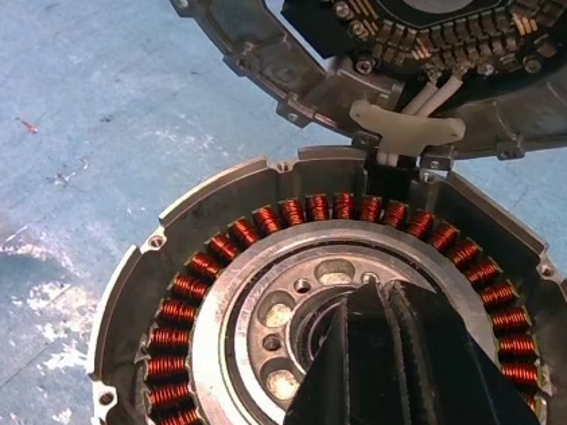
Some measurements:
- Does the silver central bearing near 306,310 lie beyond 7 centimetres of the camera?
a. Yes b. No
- a
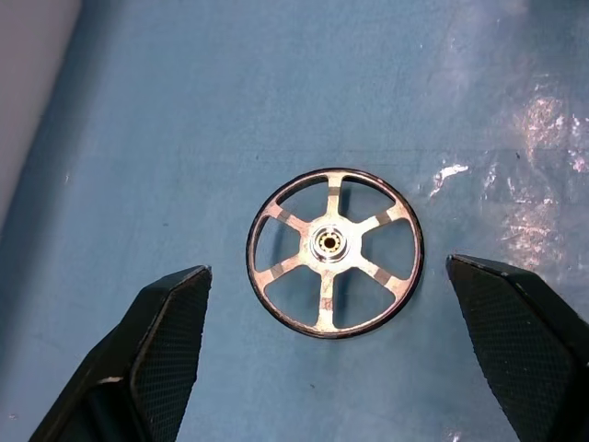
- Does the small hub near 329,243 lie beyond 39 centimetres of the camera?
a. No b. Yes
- a
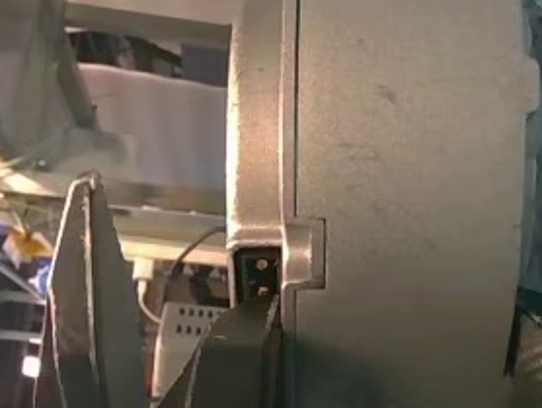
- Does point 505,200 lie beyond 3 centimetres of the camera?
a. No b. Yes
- b
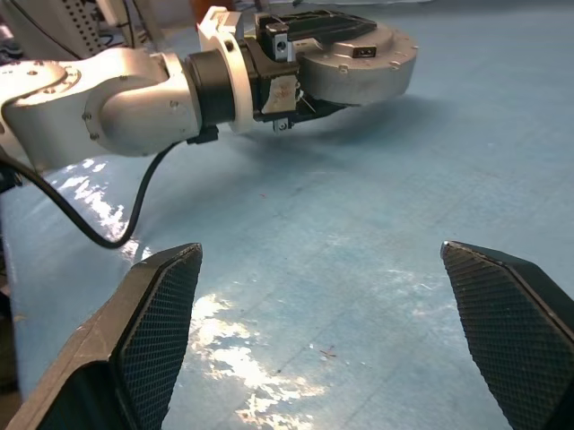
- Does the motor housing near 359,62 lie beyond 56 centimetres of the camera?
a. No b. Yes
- a
